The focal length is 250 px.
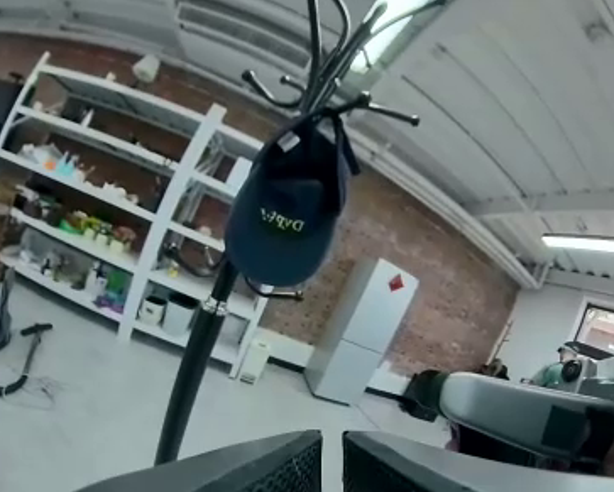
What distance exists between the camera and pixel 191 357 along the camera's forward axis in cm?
41.7

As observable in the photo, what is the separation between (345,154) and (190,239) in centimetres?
242.1

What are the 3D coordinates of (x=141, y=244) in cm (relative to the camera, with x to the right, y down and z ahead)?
(-160.5, -7.5, 232.0)

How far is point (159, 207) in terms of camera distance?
1.892 meters

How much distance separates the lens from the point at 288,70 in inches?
83.61

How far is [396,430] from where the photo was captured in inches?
82.76

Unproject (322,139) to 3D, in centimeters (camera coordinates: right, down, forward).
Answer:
(2.3, -17.9, 42.8)

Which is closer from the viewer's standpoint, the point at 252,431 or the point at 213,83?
the point at 252,431

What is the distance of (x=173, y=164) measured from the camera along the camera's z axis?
1887 millimetres

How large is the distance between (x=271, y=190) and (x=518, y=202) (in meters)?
3.118

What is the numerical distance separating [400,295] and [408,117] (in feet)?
6.867

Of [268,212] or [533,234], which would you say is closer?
[268,212]

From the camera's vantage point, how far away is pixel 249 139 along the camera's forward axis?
2.036 m

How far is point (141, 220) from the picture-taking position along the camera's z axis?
233.5 centimetres

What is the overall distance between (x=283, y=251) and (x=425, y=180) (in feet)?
8.860

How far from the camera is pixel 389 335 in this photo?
2.330 metres

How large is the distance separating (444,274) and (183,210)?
3222mm

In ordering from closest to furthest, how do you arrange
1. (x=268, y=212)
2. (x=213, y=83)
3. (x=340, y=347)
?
(x=268, y=212)
(x=340, y=347)
(x=213, y=83)

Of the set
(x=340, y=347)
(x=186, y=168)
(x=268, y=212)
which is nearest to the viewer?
(x=268, y=212)

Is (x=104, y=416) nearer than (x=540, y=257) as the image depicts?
Yes

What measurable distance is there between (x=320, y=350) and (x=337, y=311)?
46.4 centimetres

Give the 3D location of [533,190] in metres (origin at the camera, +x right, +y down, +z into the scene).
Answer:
(2.305, -0.711, 2.135)

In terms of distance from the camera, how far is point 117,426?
37.21 inches
